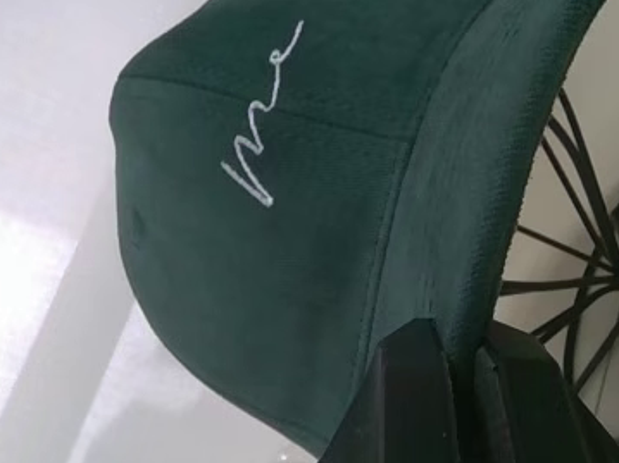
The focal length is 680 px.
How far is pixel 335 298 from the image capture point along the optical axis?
6.80 inches

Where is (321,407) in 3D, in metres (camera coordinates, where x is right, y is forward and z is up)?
(0.003, 0.185, -0.048)

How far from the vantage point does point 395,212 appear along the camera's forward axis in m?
0.161

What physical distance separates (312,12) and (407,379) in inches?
5.71

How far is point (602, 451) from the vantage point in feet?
0.216

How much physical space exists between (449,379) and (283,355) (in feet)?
0.393

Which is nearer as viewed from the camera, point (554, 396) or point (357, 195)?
point (554, 396)

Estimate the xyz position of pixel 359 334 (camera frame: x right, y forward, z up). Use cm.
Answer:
(1.3, 16.7, -2.6)

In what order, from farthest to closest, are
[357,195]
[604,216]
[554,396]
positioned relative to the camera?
[604,216] → [357,195] → [554,396]

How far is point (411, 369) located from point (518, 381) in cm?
1.2

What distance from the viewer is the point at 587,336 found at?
11.79 inches

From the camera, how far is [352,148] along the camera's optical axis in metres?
0.172

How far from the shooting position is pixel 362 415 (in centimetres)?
7.1

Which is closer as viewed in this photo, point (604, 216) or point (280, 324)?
point (280, 324)

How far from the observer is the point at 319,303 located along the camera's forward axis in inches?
6.95

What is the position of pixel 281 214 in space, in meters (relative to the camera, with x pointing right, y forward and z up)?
(-0.007, 0.183, 0.004)

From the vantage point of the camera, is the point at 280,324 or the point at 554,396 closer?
the point at 554,396

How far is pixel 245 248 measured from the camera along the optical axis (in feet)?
0.626

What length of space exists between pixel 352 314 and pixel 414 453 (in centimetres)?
10.5

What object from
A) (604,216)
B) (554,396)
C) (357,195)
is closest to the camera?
(554,396)

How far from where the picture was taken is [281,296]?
18.5 cm

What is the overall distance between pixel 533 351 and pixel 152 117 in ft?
0.534
